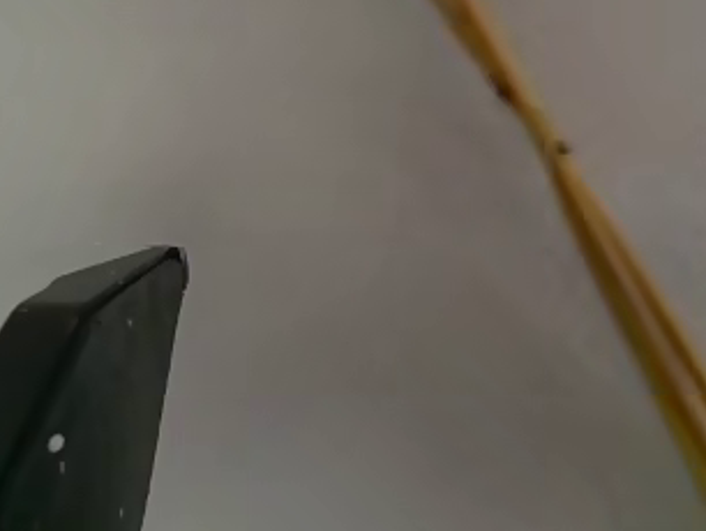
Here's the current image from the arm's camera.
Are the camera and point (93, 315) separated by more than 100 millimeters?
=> No.
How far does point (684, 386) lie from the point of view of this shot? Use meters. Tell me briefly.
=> Along the camera's viewing axis, point (684, 386) is 0.120 meters out.
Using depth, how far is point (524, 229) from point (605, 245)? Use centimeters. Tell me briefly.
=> distance from point (524, 229) to point (605, 245) is roughly 1.1 centimeters
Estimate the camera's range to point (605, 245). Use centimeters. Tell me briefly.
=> Point (605, 245) appears at a camera distance of 12.1 centimeters.
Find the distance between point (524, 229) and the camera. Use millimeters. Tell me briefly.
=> Point (524, 229) has a depth from the camera of 122 millimeters.
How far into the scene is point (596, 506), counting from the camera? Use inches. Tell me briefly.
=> The distance between the lens and point (596, 506) is 4.8 inches.
